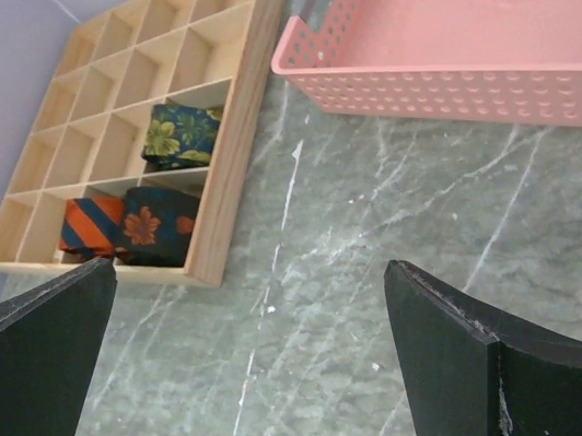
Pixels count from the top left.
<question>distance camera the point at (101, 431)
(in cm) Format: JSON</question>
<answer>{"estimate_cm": 49.0}</answer>
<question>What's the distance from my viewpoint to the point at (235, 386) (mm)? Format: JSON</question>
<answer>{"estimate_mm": 424}</answer>
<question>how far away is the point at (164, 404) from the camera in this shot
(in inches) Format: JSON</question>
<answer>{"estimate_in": 18.1}</answer>
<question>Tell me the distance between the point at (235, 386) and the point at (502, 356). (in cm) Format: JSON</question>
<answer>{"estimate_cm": 37.8}</answer>
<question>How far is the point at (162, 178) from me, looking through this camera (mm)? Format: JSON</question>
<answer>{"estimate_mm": 525}</answer>
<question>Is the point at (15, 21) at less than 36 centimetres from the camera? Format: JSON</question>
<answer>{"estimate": false}</answer>
